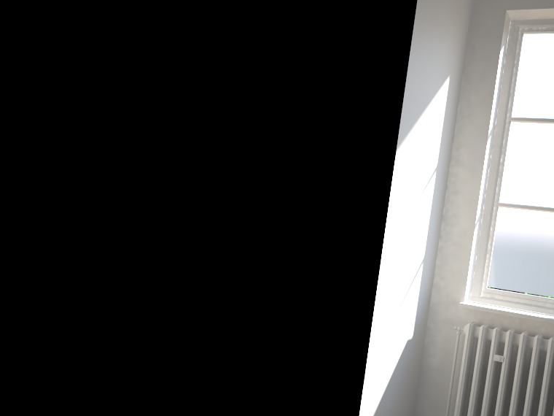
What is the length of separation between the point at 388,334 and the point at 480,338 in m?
0.61

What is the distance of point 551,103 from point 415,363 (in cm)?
155

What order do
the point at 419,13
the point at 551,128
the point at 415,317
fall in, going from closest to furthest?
the point at 419,13 < the point at 415,317 < the point at 551,128

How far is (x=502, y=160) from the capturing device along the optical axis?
3.55 metres

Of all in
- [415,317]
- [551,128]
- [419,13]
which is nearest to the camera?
[419,13]

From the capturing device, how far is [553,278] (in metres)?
3.39

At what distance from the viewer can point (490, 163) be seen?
11.7 ft

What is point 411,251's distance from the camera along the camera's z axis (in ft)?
10.0

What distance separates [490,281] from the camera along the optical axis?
3.54 m

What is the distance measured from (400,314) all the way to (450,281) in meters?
0.56

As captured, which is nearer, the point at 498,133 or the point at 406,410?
the point at 406,410

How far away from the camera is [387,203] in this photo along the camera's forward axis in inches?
80.9

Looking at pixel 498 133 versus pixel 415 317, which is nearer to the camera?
pixel 415 317

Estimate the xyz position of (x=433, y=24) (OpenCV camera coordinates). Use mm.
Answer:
(696, -814, 2944)

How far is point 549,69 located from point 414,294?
1.42 m

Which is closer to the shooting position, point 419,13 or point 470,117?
point 419,13

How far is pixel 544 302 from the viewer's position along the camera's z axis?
3.38 metres

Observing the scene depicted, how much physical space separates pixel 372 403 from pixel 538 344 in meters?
0.90

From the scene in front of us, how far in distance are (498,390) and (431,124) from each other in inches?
55.1

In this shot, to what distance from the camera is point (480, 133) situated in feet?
11.3

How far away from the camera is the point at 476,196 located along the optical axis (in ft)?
11.2

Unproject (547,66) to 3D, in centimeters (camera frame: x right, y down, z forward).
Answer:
(143, -75, 351)

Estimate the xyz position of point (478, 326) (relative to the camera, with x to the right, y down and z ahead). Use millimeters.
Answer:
(1052, 619, 3363)
